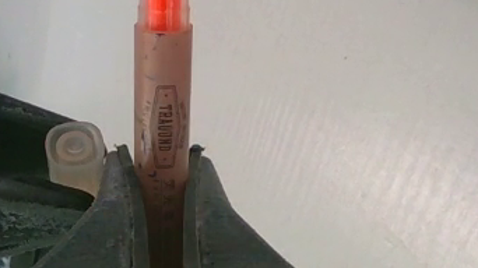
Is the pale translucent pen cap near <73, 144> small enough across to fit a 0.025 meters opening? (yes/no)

yes

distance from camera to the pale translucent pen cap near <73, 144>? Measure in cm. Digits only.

13.3

